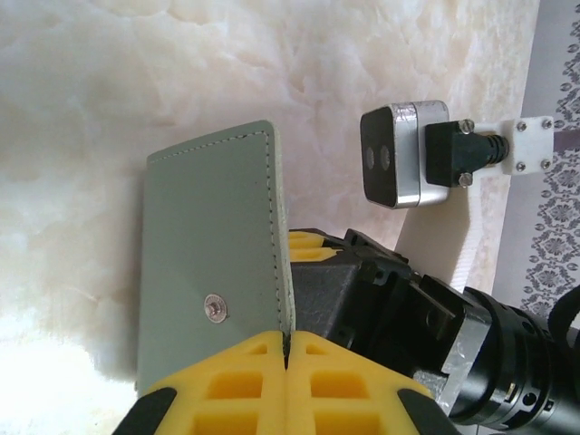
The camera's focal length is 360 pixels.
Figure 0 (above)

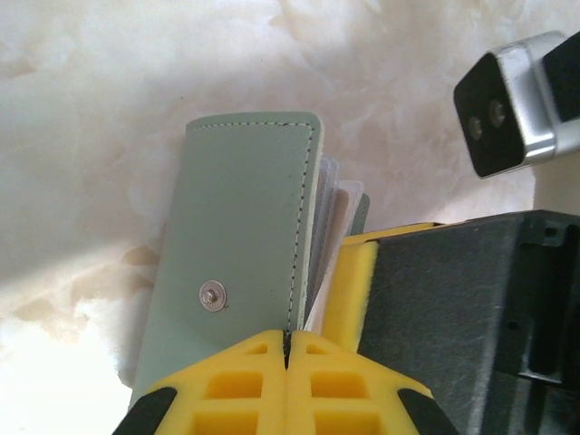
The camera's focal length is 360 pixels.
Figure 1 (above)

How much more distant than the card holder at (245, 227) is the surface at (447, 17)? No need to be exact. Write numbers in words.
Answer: Nine centimetres.
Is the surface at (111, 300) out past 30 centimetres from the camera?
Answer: No.
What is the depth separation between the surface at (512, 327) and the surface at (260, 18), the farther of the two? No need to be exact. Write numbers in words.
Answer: Five centimetres.
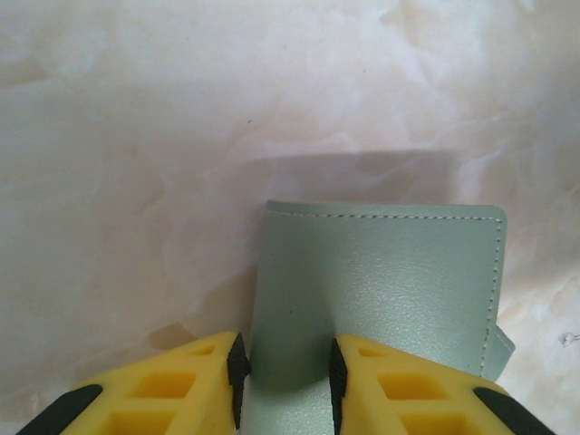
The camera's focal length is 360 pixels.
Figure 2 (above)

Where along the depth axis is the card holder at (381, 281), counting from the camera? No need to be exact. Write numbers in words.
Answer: Nine centimetres.
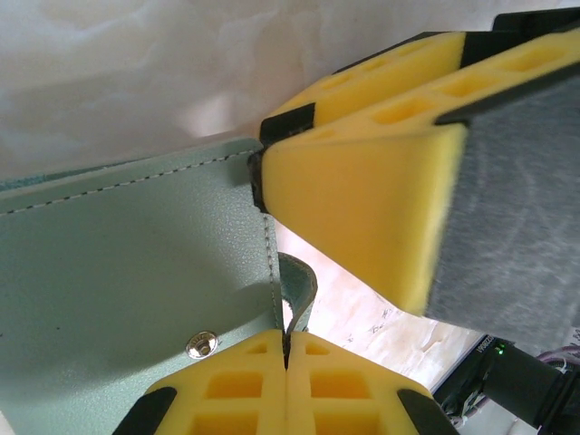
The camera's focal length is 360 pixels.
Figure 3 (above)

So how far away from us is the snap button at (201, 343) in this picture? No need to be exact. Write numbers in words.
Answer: Eleven centimetres.
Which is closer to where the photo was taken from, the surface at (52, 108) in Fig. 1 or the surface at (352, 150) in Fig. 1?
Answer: The surface at (52, 108) in Fig. 1.
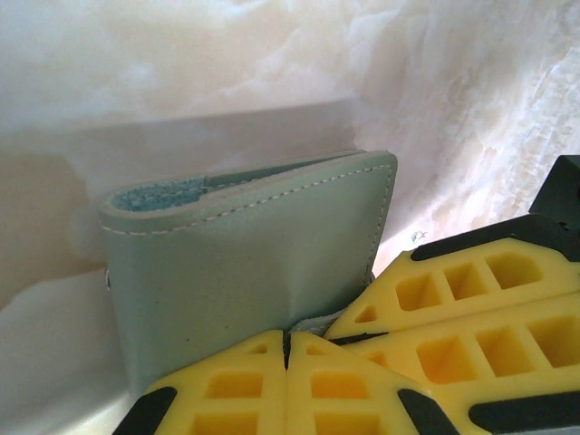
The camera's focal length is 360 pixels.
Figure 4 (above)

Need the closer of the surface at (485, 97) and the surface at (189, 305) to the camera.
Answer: The surface at (189, 305).
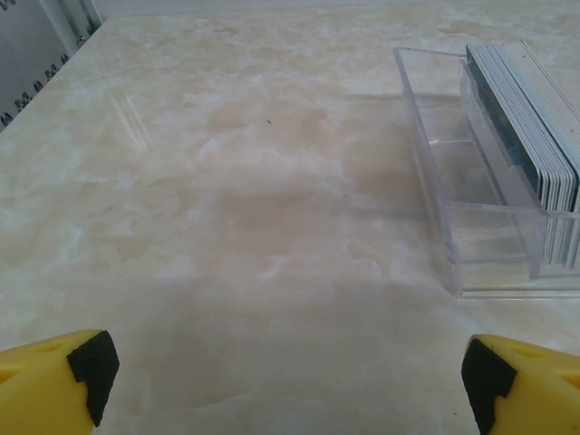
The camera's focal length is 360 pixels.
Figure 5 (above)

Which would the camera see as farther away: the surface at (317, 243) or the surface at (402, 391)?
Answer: The surface at (317, 243).
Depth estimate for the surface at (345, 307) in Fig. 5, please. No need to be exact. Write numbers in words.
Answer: Sixteen centimetres.
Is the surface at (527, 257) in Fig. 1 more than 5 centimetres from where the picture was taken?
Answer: Yes.
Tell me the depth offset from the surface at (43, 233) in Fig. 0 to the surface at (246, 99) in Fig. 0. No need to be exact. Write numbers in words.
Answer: Five centimetres.
